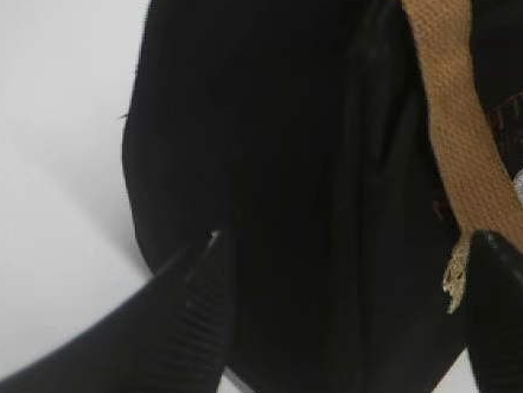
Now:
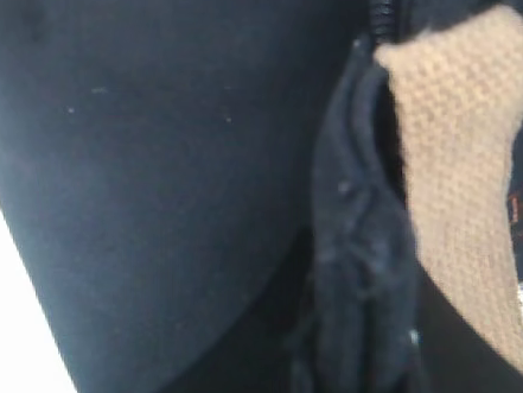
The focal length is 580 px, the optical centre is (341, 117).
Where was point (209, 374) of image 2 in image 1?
on the gripper
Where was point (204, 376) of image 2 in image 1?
on the gripper
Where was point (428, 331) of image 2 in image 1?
on the gripper
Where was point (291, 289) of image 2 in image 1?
on the gripper
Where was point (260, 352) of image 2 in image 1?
on the gripper
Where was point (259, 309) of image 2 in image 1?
on the gripper
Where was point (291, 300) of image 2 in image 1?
on the gripper
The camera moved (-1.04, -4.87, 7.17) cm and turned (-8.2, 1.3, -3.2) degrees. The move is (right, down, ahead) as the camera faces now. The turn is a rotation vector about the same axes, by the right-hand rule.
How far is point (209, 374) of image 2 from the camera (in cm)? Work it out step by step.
Match in image 1: it moves with the camera, so can't triangulate
Depth ≈ 7.0 cm
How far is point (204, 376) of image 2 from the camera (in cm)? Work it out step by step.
Match in image 1: it moves with the camera, so can't triangulate
Depth ≈ 6.9 cm
